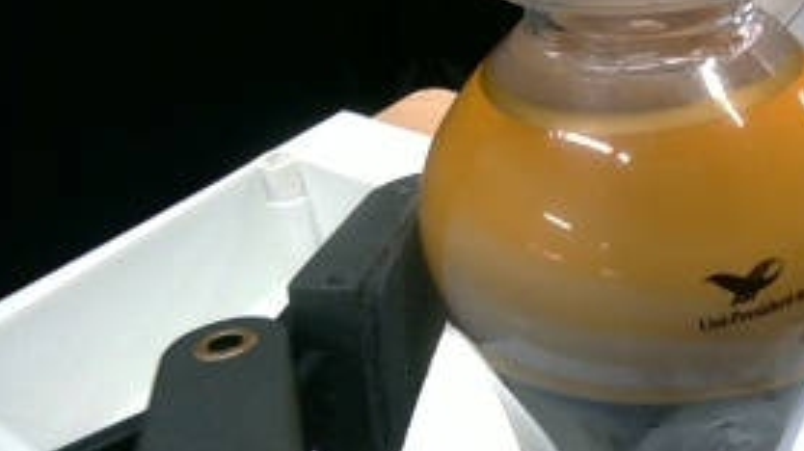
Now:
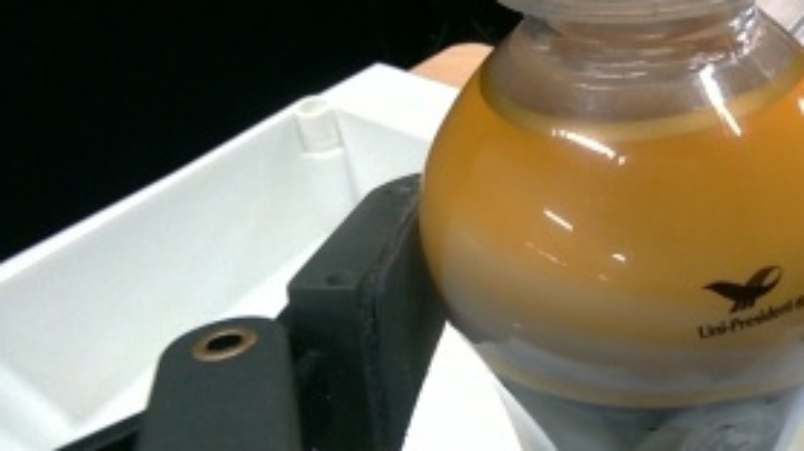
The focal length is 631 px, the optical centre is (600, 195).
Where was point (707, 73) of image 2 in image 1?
moved
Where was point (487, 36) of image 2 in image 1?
[457, 74]
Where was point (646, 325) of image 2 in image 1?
moved
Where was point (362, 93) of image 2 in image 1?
[326, 142]
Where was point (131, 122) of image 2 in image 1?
[101, 169]
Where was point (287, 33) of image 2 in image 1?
[258, 76]
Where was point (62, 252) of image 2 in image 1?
[41, 303]
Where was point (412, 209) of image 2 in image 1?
on the gripper
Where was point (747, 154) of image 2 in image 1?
moved
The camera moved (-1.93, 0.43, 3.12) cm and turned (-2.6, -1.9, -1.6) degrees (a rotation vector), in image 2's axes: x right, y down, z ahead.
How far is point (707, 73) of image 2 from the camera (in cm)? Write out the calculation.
Same point in image 1: it moved, so can't triangulate
Depth ≈ 6.8 cm
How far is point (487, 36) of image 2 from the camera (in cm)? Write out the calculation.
Same point in image 1: (457, 74)
Lens distortion: small
With the camera's turn undone = (457, 74) rotated by (2.6, 1.9, 1.6) degrees = (481, 41)
Disparity in x = 481 - 487 = -6 px, too small to triangulate
Depth ≈ 146.8 cm
